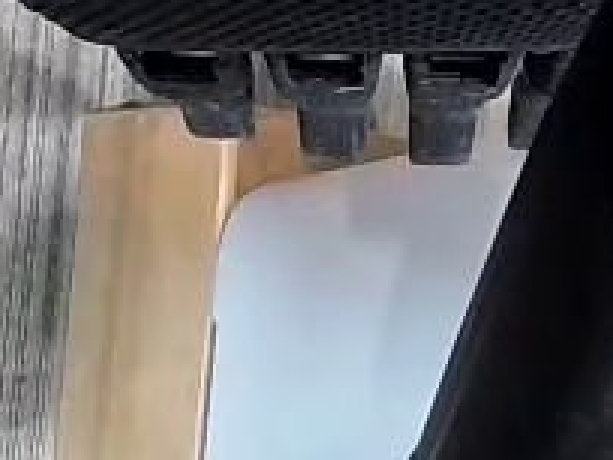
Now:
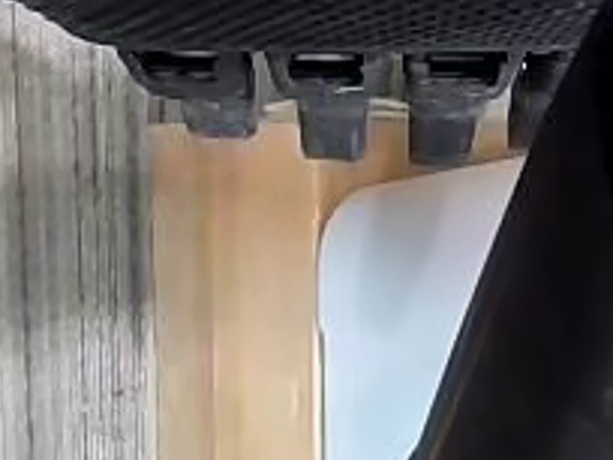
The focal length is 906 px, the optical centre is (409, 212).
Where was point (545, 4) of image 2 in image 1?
on the gripper
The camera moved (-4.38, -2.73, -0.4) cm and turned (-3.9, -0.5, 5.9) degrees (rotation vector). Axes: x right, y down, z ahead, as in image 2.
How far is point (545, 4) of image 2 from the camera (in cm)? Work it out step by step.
Match in image 1: it moves with the camera, so can't triangulate
Depth by eye ≈ 9.0 cm
